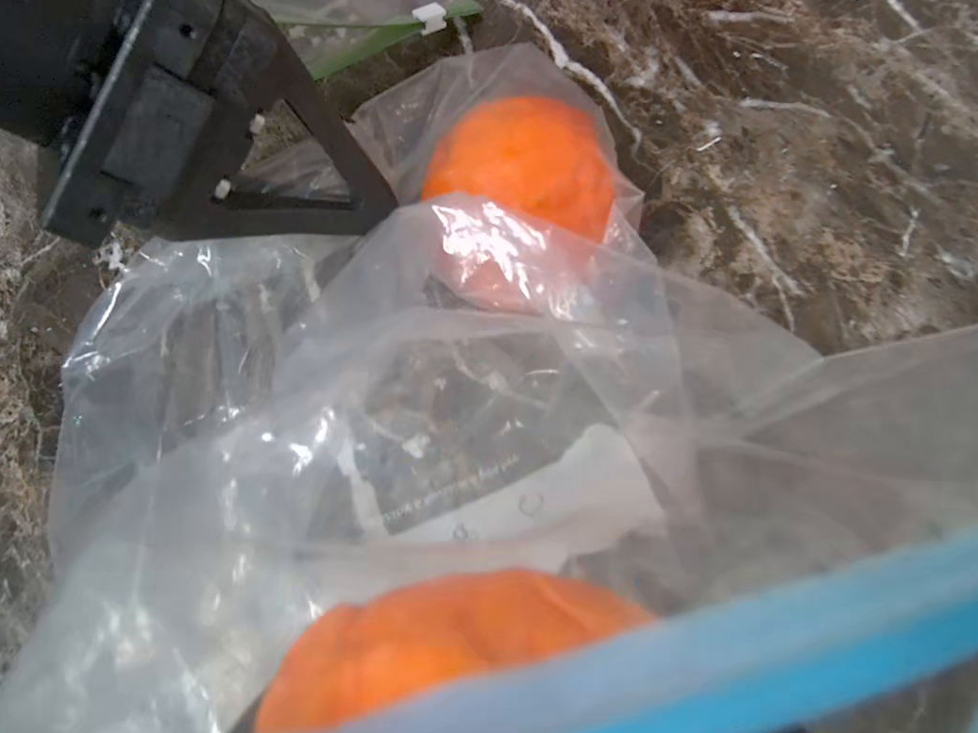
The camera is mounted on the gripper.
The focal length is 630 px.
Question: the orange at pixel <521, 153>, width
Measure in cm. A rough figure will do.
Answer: ~4 cm

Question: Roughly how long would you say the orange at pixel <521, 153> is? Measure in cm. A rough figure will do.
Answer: ~6 cm

